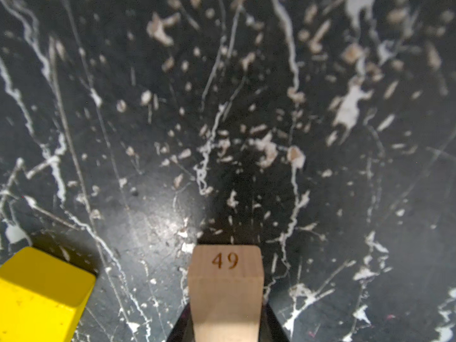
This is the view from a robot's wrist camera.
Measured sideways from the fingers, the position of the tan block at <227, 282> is 1 mm left.
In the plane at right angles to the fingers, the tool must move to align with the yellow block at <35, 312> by 74 mm left and 13 mm up.
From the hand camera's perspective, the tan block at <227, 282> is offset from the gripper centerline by 33 mm up.
